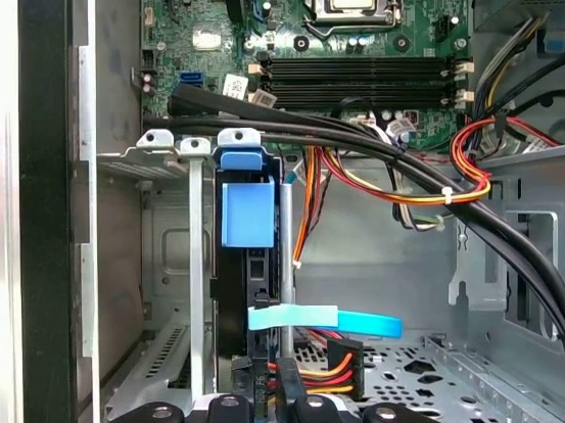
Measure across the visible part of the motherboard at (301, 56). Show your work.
True size ≈ 24.3 cm
Edges: (143, 56), (468, 56)
Size in pixels = 468 − 143 = 325 px
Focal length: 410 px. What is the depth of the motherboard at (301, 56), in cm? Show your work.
Depth = focal length × true size ÷ size in pixels = 410 × 24.3 ÷ 325 = 30.7 cm
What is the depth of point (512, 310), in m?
0.30
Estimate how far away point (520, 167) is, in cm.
24.5
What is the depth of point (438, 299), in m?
0.32
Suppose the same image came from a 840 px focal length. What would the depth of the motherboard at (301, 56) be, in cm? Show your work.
Depth = focal length × true size ÷ size in pixels = 840 × 24.3 ÷ 325 = 62.8 cm
